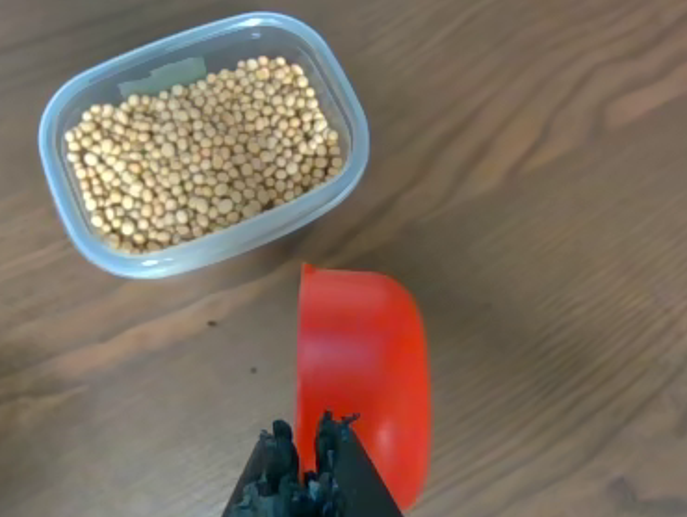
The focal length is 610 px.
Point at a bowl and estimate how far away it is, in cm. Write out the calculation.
Location: (199, 51)
Edge pixels: (57, 204), (350, 86)
Size in pixels = √((350 − 57)² + (204 − 86)²) = 316 px
Actual size ≈ 15.8 cm
Depth = focal length × actual size / size in pixels = 610 × 15.8 / 316 = 30.5 cm
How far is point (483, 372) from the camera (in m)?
0.347
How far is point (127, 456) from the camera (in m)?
0.328
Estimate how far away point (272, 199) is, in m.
0.319
